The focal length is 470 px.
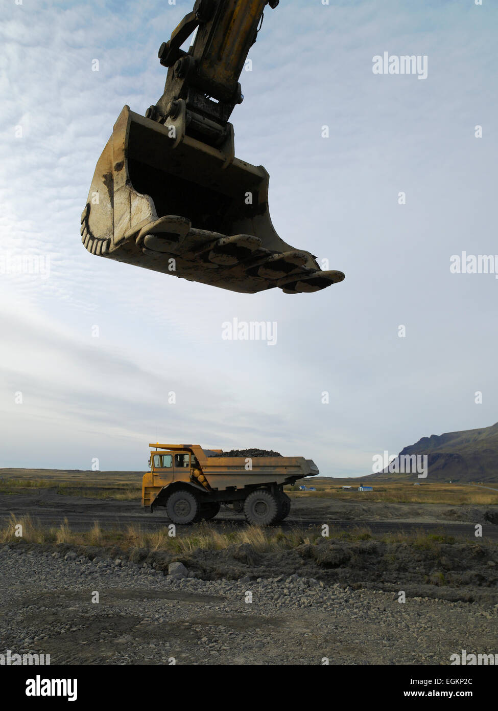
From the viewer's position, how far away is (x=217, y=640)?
4.79 meters

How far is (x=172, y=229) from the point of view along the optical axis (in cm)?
339

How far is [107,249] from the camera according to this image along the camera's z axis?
4.38 meters

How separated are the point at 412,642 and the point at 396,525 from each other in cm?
1235

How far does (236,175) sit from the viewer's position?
554cm

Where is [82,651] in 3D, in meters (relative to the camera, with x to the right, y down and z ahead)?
(-1.54, 2.73, 4.38)

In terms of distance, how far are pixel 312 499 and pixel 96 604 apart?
85.2 ft

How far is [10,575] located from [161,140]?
24.1 ft

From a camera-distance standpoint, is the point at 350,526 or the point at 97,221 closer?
the point at 97,221

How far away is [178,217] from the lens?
11.1 feet

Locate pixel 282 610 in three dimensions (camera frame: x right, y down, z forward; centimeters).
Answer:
(44, 331, 614)

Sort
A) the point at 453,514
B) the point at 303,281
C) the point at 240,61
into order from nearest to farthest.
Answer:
1. the point at 303,281
2. the point at 240,61
3. the point at 453,514

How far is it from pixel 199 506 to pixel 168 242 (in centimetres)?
1398

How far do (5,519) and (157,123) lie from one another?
15.3 metres

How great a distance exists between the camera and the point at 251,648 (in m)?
4.58

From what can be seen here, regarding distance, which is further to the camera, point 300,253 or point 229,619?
point 229,619

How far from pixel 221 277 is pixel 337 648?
3.76 meters

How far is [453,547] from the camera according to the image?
9695 mm

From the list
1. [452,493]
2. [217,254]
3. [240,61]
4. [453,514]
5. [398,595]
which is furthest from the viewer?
[452,493]

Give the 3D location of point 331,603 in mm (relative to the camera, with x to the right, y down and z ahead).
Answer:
(1125, 3391, 6477)

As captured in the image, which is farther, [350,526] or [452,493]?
[452,493]

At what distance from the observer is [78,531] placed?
1345cm

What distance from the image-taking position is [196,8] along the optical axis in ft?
16.0
